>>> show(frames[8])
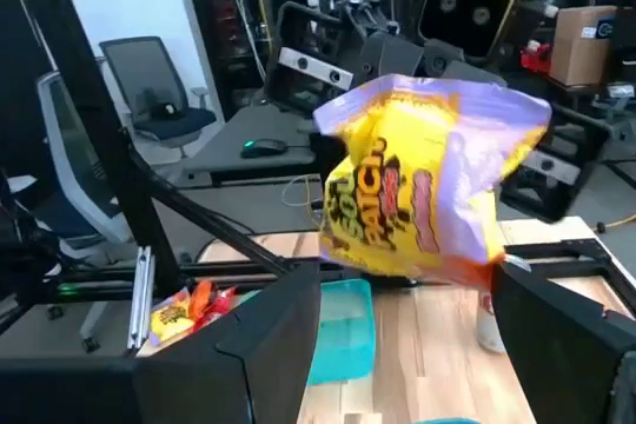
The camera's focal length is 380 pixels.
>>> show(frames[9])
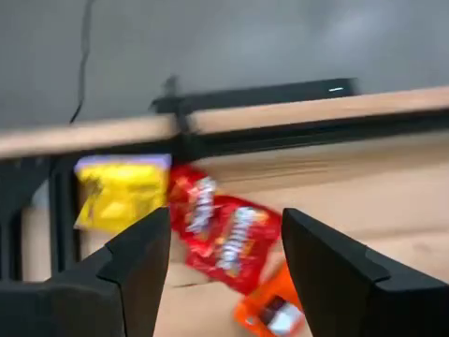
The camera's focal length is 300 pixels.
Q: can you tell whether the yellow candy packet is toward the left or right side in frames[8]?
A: right
